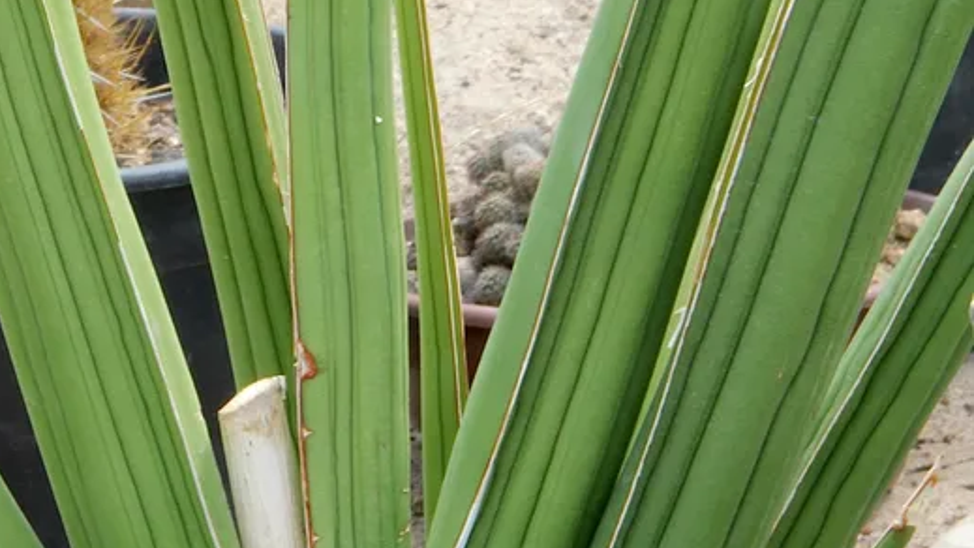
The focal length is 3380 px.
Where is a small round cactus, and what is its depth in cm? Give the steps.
Pixel: (498, 209)
Opposite edges: (471, 301), (520, 128)
Size in pixels = √((520 − 471)² + (301 − 128)²) = 180 px
True size ≈ 7.2 cm
Distance from the camera = focal length × true size / size in pixels = 3380 × 7.2 / 180 = 135.2 cm
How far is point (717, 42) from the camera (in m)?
0.653
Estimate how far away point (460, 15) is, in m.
1.622
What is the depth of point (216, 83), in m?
0.721
